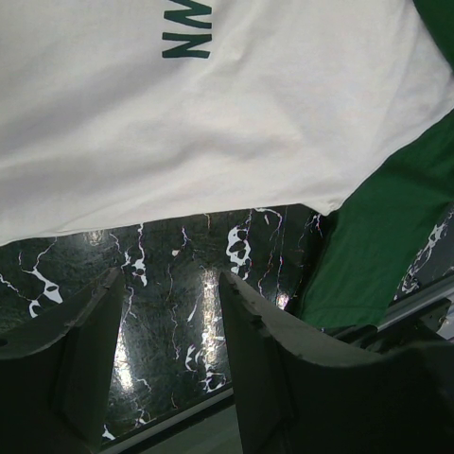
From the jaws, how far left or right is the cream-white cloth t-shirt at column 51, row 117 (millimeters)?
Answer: Left 69 millimeters.
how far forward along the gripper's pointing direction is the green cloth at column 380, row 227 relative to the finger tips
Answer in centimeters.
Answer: ~19 centimeters.
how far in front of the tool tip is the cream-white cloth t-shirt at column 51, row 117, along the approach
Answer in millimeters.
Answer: ~101 millimeters.
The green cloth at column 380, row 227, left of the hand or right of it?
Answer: Right.
